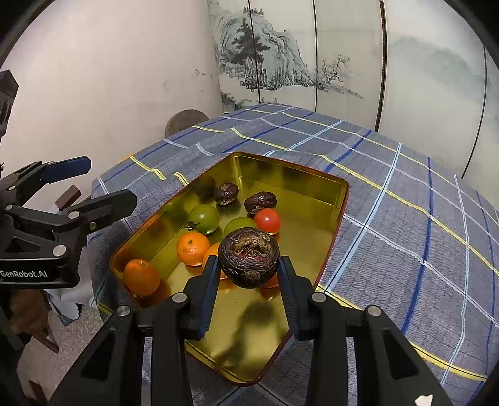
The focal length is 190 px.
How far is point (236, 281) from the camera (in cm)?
11.1
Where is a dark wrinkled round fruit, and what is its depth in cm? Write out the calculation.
Position in the image: (226, 193)
Edges: (214, 199), (237, 187)
Size in pixels = √((237 − 214)² + (199 − 187)²) = 26 px
Real size ≈ 3.5 cm
Depth = focal length × real size ÷ size in pixels = 190 × 3.5 ÷ 26 = 25.6 cm
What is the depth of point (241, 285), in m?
0.112
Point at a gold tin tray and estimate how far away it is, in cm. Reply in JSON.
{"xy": [248, 332], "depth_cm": 14.8}
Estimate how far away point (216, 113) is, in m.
1.738
